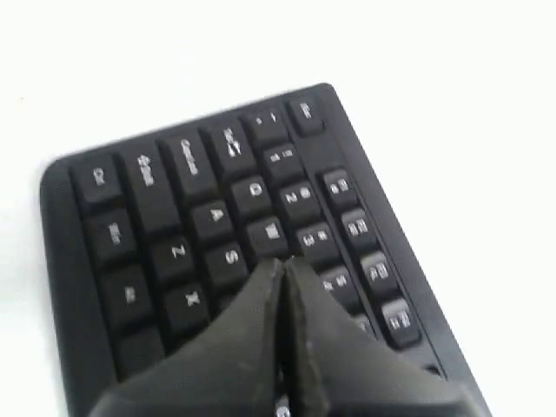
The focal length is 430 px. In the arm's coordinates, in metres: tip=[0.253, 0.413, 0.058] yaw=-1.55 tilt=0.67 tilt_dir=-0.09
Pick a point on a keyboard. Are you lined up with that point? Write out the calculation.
Keyboard: pixel (161, 219)
Spot straight below the gripper: (263, 317)
Gap right in the picture ≈ -0.044 m
Gap up in the picture ≈ 0.037 m
Picture right, in the arm's axes = (cos(yaw), sin(yaw)) = (cos(-1.55), sin(-1.55)) = (0.021, -1.000)
Picture up, in the arm's axes = (-sin(yaw), cos(yaw)) = (1.000, 0.021)
Move = gap right · picture right + gap up · picture up = -0.044 · (0.021, -1.000) + 0.037 · (1.000, 0.021) = (0.036, 0.045) m
Target = tip + move = (0.253, 0.413) + (0.036, 0.045) = (0.289, 0.458) m
Distance to move = √(0.036² + 0.045²) = 0.058 m
Lined up (within 0.02 m)? 0.058 ≥ 0.02, so no
